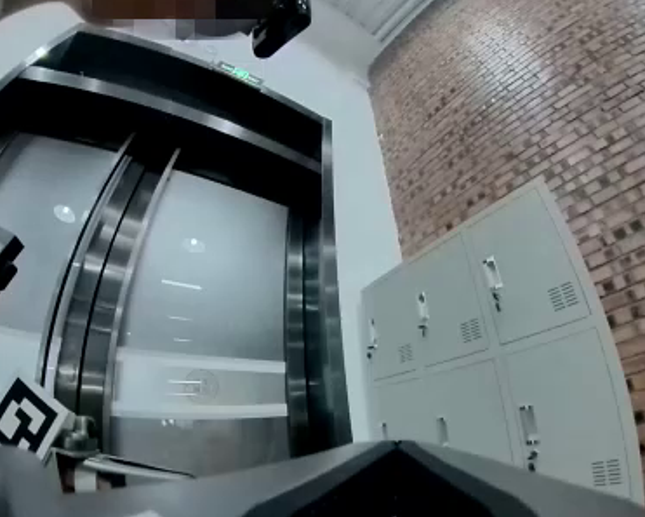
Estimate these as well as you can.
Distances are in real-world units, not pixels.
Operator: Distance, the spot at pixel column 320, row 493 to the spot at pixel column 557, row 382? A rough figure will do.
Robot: 0.66 m.
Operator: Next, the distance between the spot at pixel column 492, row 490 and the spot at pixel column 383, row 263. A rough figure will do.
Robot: 1.53 m.
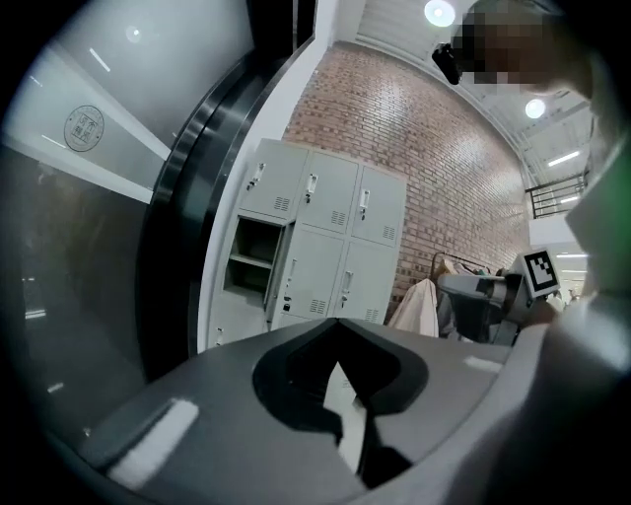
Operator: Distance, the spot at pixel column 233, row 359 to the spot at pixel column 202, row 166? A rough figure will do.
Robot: 0.68 m.
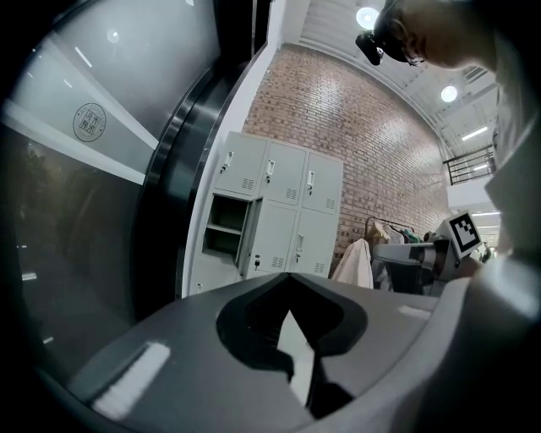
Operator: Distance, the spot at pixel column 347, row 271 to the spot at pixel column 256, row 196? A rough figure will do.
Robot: 1.03 m.
